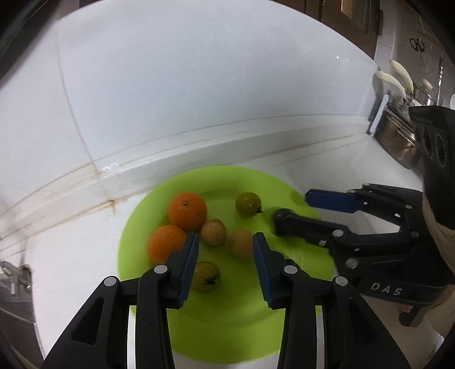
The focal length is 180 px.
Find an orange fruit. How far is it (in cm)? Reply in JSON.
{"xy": [187, 210], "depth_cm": 16.3}
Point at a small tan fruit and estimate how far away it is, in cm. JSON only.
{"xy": [213, 233], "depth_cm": 16.0}
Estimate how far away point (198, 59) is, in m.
0.144
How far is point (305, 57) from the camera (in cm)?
18.4
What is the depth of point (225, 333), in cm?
11.0
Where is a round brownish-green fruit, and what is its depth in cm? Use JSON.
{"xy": [206, 277], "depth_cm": 12.8}
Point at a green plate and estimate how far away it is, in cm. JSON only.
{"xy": [228, 324], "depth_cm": 11.8}
